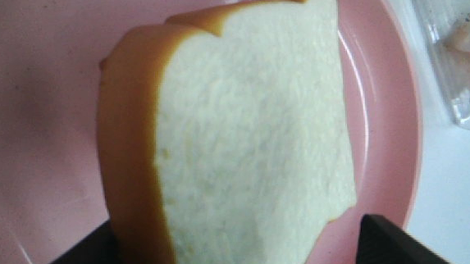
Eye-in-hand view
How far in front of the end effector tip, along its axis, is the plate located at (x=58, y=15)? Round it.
Still 0.05 m.
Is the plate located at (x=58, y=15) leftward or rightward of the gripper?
I'd say left.
